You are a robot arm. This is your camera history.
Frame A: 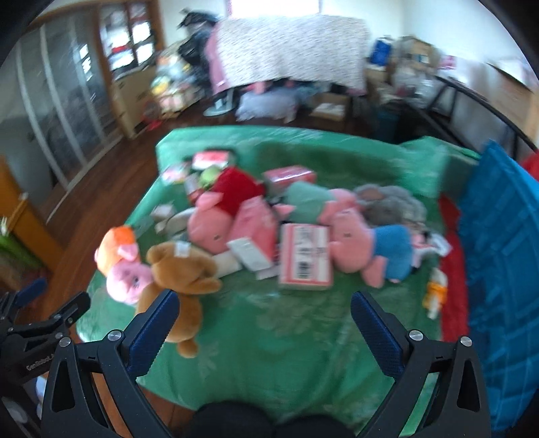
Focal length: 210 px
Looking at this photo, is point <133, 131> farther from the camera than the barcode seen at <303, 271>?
yes
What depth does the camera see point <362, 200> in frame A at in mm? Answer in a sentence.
The distance from the camera to point <362, 200> in frame A comes out to 406 millimeters.
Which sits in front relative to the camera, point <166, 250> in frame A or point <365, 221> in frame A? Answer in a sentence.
Looking at point <166, 250> in frame A and point <365, 221> in frame A, the camera sits closer to point <166, 250> in frame A.
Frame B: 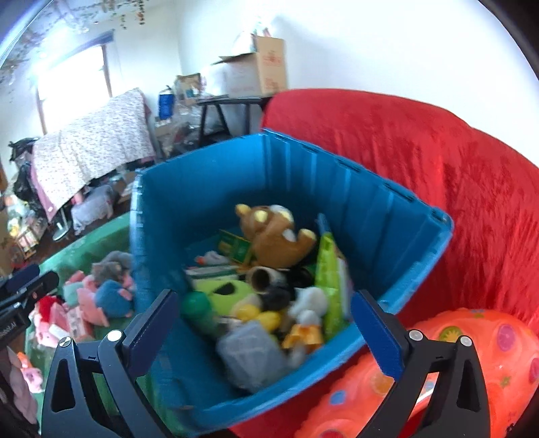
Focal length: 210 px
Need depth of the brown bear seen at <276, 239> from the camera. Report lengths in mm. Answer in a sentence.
Looking through the camera, the brown bear seen at <276, 239> is about 368 millimeters away.
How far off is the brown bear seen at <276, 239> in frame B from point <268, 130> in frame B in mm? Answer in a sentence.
In the real scene, point <268, 130> in frame B and the brown bear seen at <276, 239> in frame B are separated by 360 millimeters, point to point.
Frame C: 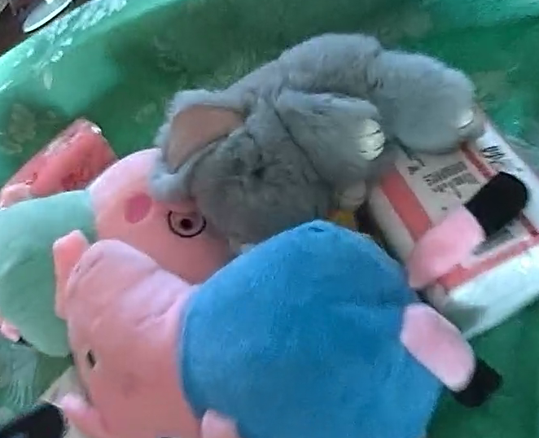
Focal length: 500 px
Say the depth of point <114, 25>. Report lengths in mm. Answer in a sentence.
The camera sees point <114, 25> at a depth of 440 millimeters.
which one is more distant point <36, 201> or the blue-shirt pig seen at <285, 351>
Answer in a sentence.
Comparing the blue-shirt pig seen at <285, 351> and point <36, 201>, the more distant object is point <36, 201>.
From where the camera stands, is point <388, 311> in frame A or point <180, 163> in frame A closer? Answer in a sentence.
For point <388, 311> in frame A versus point <180, 163> in frame A, closer to the camera is point <388, 311> in frame A.
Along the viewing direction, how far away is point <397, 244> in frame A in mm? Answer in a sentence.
The range from the camera to point <397, 244> in frame A is 321 millimeters.
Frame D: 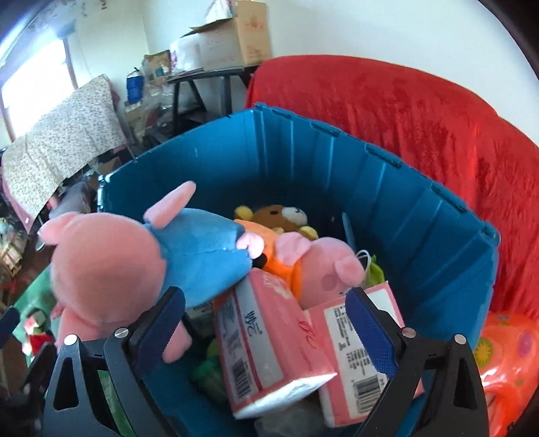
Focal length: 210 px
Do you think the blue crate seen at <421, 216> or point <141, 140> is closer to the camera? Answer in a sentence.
Of the blue crate seen at <421, 216> and point <141, 140>, the one in front from the camera's view is the blue crate seen at <421, 216>.
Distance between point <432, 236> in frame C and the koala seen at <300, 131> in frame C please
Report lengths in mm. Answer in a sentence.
The vector from point <432, 236> in frame C to the koala seen at <300, 131> in frame C has a length of 77 millimeters.
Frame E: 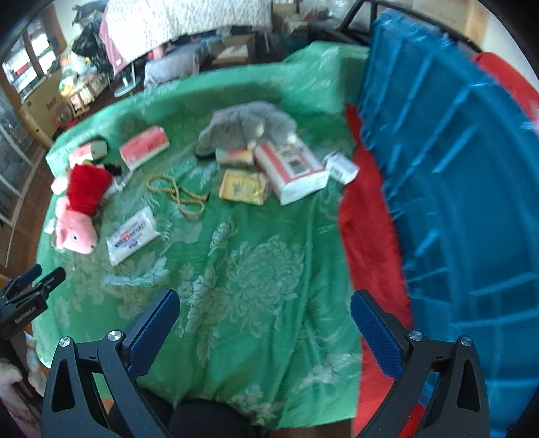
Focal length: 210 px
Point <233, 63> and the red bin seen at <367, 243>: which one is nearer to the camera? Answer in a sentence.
Between point <233, 63> and the red bin seen at <367, 243>, the one more in the foreground is the red bin seen at <367, 243>.
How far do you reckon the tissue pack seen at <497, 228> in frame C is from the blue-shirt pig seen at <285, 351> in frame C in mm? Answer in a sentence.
Measured point to point, the tissue pack seen at <497, 228> in frame C and the blue-shirt pig seen at <285, 351> in frame C are 106 millimeters apart.
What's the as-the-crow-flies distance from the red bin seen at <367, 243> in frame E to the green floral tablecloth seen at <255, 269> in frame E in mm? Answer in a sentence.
The green floral tablecloth seen at <255, 269> in frame E lies at a distance from the red bin seen at <367, 243> in frame E of about 179 millimeters.
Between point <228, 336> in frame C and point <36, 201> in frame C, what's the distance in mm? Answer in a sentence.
The distance separating point <228, 336> in frame C and point <36, 201> in frame C is roughly 189 millimeters.
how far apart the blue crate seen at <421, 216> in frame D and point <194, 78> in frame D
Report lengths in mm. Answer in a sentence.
The distance of the blue crate seen at <421, 216> in frame D from point <194, 78> in frame D is about 1196 millimeters.
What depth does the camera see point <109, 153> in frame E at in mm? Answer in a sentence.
The image puts point <109, 153> in frame E at a depth of 465 millimeters.
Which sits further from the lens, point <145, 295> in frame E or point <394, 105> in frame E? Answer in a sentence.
Ranking point <394, 105> in frame E and point <145, 295> in frame E by depth, the farther comes out as point <145, 295> in frame E.
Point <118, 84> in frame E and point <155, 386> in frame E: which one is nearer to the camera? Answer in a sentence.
Of the two, point <118, 84> in frame E and point <155, 386> in frame E, the one nearest the camera is point <155, 386> in frame E.
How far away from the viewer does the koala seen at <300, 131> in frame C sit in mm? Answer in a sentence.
From where the picture was taken, the koala seen at <300, 131> in frame C is about 231 millimeters away.
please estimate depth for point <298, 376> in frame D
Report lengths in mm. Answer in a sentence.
From the lens, point <298, 376> in frame D is about 100 millimeters away.
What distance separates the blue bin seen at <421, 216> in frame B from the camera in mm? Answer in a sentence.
The blue bin seen at <421, 216> in frame B is at a depth of 256 millimeters.
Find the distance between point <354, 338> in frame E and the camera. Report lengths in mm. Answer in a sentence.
Looking through the camera, point <354, 338> in frame E is about 251 millimeters away.
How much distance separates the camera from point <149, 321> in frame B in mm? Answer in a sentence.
Looking through the camera, point <149, 321> in frame B is about 75 millimeters away.
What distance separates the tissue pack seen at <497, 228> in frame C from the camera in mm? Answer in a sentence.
The depth of the tissue pack seen at <497, 228> in frame C is 203 millimeters.
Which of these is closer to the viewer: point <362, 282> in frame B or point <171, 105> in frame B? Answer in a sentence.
Looking at point <362, 282> in frame B and point <171, 105> in frame B, what sits nearer the lens is point <362, 282> in frame B.
